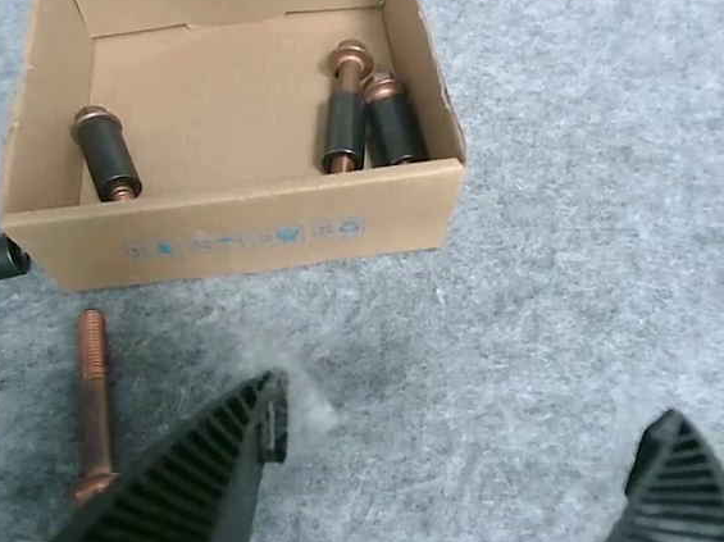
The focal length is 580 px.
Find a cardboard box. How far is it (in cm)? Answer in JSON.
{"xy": [206, 59], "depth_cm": 28.7}
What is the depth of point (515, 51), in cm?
28.7
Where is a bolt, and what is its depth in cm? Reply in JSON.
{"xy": [99, 473], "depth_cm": 19.0}
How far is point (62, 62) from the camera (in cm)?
25.3
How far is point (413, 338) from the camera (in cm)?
21.7
